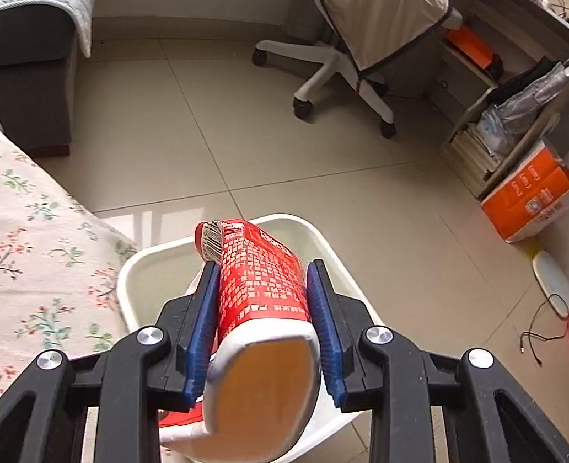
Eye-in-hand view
1. How long would a straight line from point 525,201 to point 229,332 be (cm)? No need to be exact.
Approx. 117cm.
2. How long would a straight line from point 486,254 to point 118,315 be (cm)? No need to be exact.
Approx. 102cm.
3. How long would a straight line from point 283,208 to point 156,100 be (cm)? No need to be exact.
Approx. 46cm.
4. Tell me the distance from the camera to point 525,201. [cm] No need to be exact.
Approx. 92cm.
5. Distance of point 156,100 from camera < 38cm? Reply YES or NO.
NO.
6. Is point 35,248 more than 11cm from where the picture was taken? Reply YES or NO.
YES.
